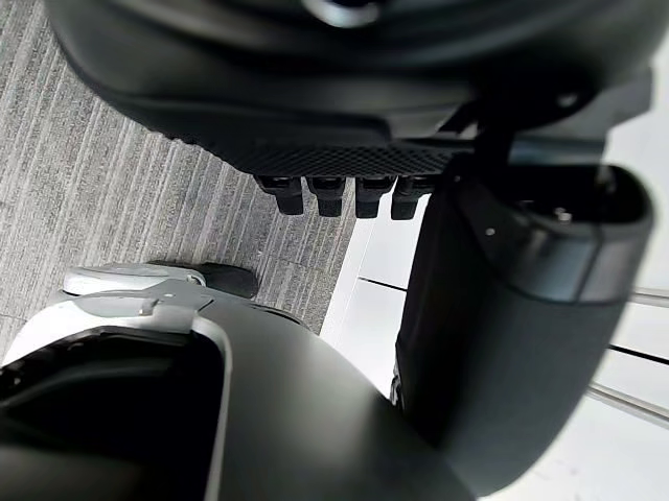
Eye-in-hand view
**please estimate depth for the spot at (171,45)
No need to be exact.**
4 centimeters

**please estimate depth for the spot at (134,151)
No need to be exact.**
48 centimeters

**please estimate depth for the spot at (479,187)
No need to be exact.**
6 centimeters

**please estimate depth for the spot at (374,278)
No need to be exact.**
52 centimeters

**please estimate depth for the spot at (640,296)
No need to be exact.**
19 centimeters

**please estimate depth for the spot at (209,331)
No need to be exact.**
7 centimeters

